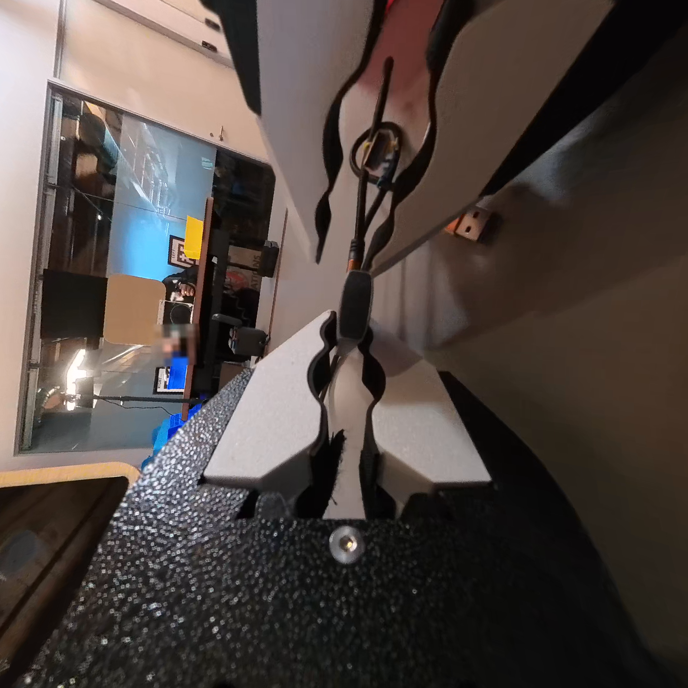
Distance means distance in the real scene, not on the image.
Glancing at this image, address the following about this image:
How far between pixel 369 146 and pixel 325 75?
148 millimetres

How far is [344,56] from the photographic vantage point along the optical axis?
66mm

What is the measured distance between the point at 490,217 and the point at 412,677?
132mm

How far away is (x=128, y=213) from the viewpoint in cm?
320.7

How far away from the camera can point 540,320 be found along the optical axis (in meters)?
0.10

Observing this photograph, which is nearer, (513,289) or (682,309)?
(682,309)

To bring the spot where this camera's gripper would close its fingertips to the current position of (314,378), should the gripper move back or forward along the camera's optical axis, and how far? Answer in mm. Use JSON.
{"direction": "back", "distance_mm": 56}

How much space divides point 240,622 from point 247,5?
0.376 feet

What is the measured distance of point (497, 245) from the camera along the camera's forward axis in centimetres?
11.3

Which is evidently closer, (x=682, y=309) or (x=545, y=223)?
(x=682, y=309)

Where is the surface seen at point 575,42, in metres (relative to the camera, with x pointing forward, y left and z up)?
(0.057, -0.046, 0.060)

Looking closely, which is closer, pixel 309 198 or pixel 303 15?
pixel 303 15

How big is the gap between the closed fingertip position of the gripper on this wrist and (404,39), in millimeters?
201

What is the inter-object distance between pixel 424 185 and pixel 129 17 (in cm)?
498.1

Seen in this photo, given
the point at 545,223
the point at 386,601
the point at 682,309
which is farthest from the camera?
the point at 545,223

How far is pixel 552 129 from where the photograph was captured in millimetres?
70

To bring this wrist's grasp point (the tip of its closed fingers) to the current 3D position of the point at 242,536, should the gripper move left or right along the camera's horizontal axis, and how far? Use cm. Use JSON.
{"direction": "left", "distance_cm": 1.8}

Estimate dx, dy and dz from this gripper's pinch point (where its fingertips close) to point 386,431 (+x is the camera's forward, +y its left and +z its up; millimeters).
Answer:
(-78, -11, -38)

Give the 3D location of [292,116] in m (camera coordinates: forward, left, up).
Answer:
(0.078, 0.014, 0.062)

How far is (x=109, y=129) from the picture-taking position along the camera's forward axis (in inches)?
120.52

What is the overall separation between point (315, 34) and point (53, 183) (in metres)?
4.38

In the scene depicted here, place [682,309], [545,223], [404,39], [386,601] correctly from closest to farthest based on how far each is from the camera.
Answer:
1. [386,601]
2. [682,309]
3. [545,223]
4. [404,39]

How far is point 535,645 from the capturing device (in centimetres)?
4.0

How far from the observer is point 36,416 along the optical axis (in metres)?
3.06

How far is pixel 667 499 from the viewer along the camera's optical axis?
0.07 m

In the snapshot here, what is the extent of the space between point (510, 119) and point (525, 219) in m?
0.04

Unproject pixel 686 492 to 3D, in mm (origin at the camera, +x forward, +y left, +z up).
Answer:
(64, -75, -33)
